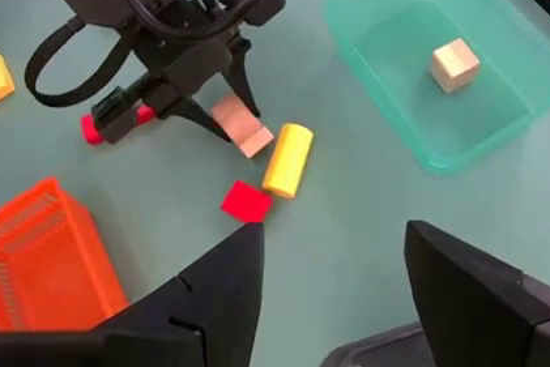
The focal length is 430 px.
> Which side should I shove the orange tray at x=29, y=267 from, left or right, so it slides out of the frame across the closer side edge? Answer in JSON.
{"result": "right"}
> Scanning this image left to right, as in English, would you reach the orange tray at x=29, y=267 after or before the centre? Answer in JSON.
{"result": "before"}
